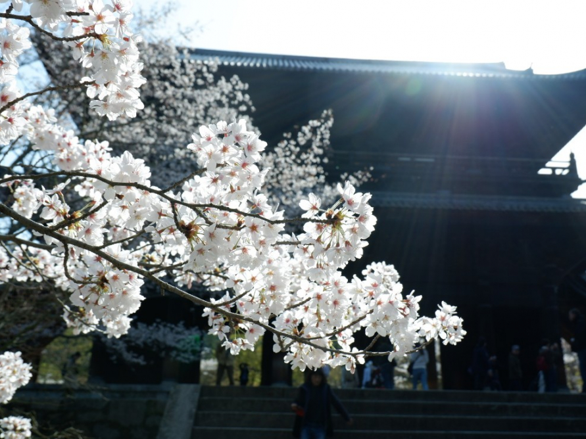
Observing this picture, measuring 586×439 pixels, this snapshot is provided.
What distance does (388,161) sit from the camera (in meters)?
12.7

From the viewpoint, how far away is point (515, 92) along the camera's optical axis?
13498 mm

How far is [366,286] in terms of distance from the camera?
109 inches

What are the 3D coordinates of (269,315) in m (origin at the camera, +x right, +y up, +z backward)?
(-0.13, -0.51, -2.76)

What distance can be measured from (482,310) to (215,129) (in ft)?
37.1

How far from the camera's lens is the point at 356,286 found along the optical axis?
278 cm

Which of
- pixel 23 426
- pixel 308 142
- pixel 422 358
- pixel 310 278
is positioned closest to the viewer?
pixel 310 278

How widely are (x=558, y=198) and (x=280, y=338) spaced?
36.9 ft

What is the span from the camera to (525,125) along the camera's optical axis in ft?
45.7

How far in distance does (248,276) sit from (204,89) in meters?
9.12

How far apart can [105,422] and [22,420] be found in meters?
4.15

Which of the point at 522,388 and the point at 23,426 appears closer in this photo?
the point at 23,426

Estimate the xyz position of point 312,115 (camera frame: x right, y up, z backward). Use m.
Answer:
(0.49, 2.69, -13.38)

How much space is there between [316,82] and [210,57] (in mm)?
3103

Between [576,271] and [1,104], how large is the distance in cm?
1505

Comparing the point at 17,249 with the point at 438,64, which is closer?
the point at 17,249

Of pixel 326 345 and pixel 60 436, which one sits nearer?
pixel 326 345

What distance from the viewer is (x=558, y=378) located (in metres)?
12.1

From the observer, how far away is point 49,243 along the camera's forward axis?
117 inches

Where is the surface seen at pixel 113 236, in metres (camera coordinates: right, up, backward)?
(-1.36, -0.13, -3.96)

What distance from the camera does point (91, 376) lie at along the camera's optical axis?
11815 millimetres

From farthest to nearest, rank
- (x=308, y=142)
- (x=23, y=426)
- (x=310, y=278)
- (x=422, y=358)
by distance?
(x=308, y=142) → (x=422, y=358) → (x=23, y=426) → (x=310, y=278)

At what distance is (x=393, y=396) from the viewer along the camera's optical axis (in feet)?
28.1
